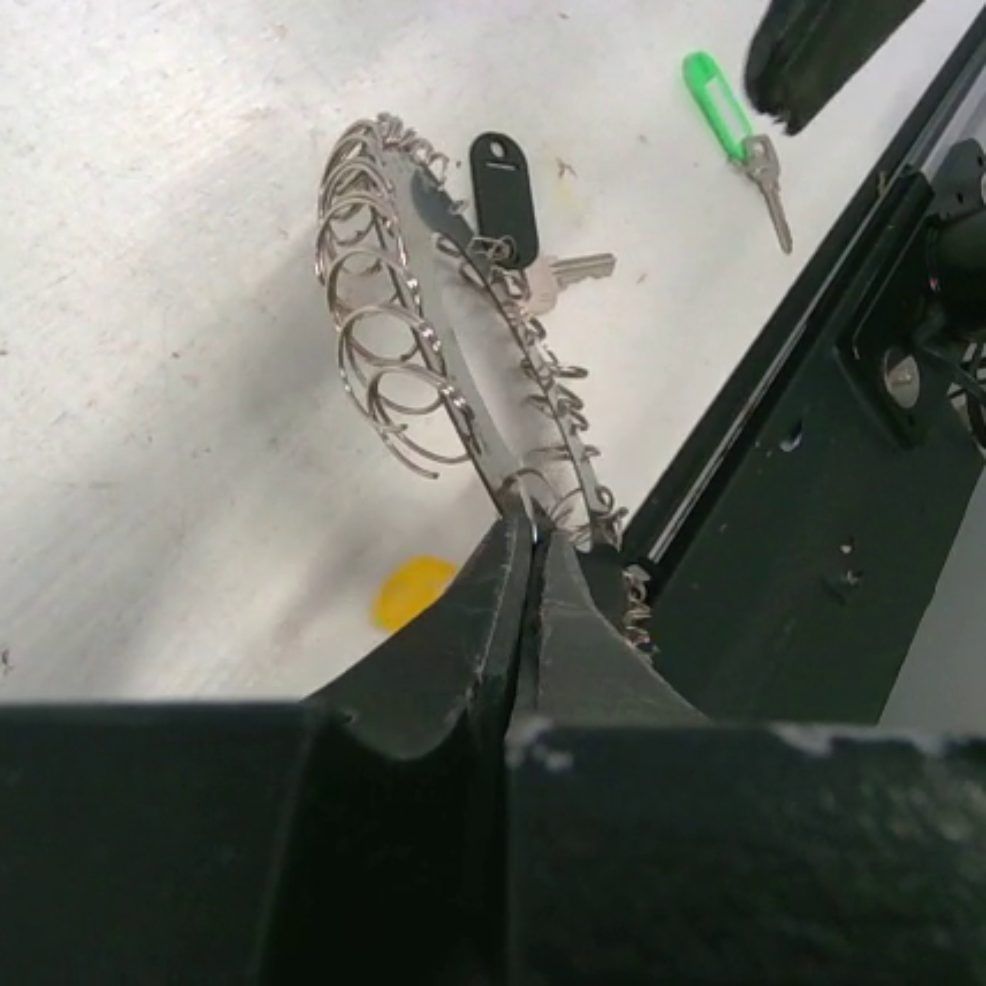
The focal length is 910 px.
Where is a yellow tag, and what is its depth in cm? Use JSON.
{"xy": [420, 581], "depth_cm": 26.8}
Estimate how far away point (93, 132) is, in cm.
22.9
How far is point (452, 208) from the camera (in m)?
0.28
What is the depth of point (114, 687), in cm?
21.5
